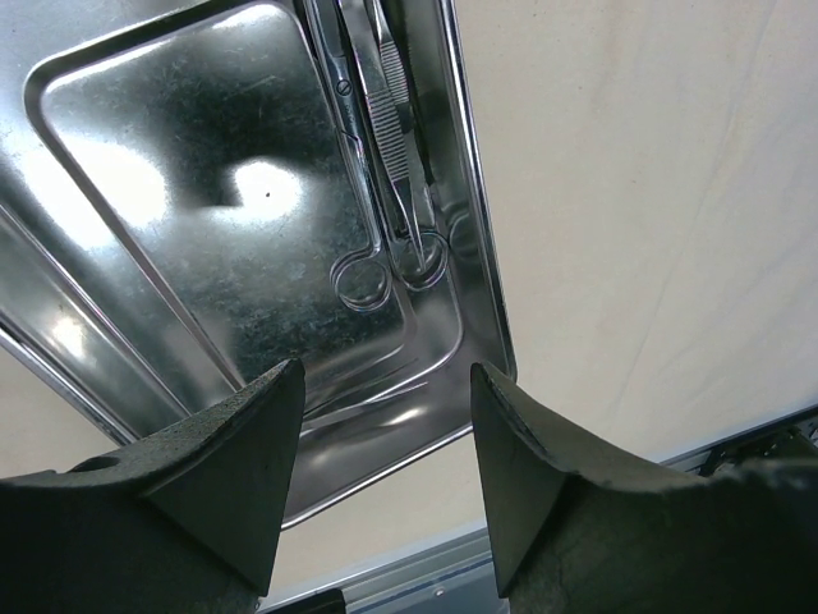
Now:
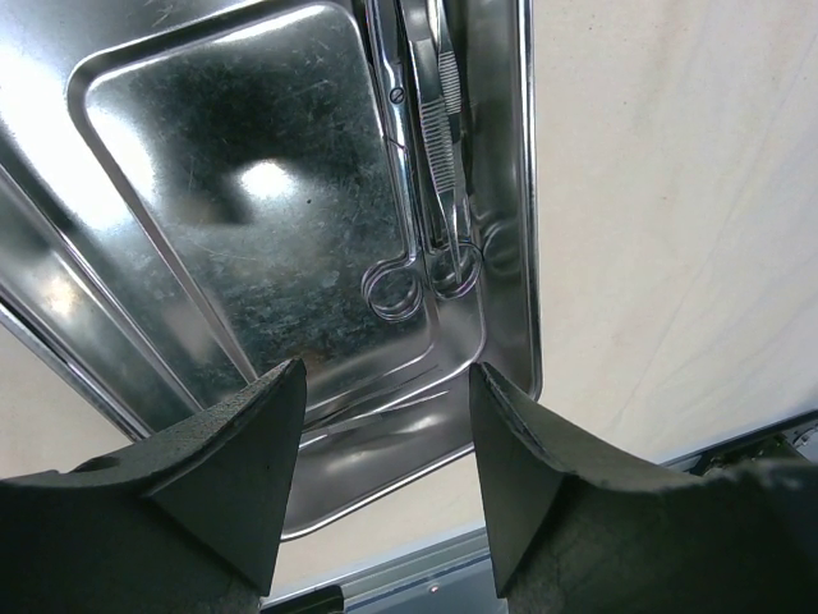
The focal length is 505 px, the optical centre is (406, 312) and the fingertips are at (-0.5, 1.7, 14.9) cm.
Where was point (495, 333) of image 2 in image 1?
[471, 323]
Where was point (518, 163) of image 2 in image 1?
[462, 151]
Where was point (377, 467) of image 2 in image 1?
[360, 459]
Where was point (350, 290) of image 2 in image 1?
[317, 282]
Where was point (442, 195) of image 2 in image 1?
[397, 183]
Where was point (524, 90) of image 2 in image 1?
[457, 78]
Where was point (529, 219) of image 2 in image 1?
[480, 205]
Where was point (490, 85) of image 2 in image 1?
[430, 74]
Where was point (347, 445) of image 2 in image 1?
[331, 439]
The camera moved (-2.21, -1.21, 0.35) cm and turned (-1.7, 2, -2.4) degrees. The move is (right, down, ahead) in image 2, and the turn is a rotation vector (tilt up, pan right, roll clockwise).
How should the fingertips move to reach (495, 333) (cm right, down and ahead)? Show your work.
Match in image 1: (471, 323)
Lens distortion: small
With the camera's turn undone = (471, 323) rotated by (1.7, -2, 2.4) degrees = (453, 310)
Disparity in x = 453 - 495 = -42 px
Pixels from centre = 453 - 406 = 47 px
Depth = (focal length · move right - pixels from centre · move ahead) / disparity = (505 · (-2.21) - 47 · 0.35) / (-42) = (-1116.05 - 16.45) / (-42) = -1132.5 / (-42) = 27.0 cm
Right of the camera = (x - centre x) · depth / focal length = (495 - 406) · 27.0 / 505 = 4.8 cm
Down from the camera = (y - centre y) · depth / focal length = (333 - 312) · 27.0 / 505 = 1.1 cm
From the fingertips = (right, down, depth) - fingertips = (4.8, 1.1, 27.0) - (-0.5, 1.7, 14.9) = (5.3, -0.6, 12.1) cm
Would the fingertips close on that exact spot? no
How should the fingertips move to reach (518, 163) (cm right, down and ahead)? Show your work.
Match in image 1: (462, 151)
Lens distortion: small
With the camera's turn undone = (462, 151) rotated by (1.7, -2, 2.4) degrees = (452, 137)
Disparity in x = 452 - 518 = -66 px
Pixels from centre = 452 - 406 = 46 px
Depth = (focal length · move right - pixels from centre · move ahead) / disparity = (505 · (-2.21) - 46 · 0.35) / (-66) = (-1116.05 - 16.1) / (-66) = -1132.15 / (-66) = 17.2 cm
Right of the camera = (x - centre x) · depth / focal length = (518 - 406) · 17.2 / 505 = 3.8 cm
Down from the camera = (y - centre y) · depth / focal length = (163 - 312) · 17.2 / 505 = -5.1 cm
From the fingertips = (right, down, depth) - fingertips = (3.8, -5.1, 17.2) - (-0.5, 1.7, 14.9) = (4.3, -6.8, 2.3) cm
Would the fingertips close on that exact spot? no
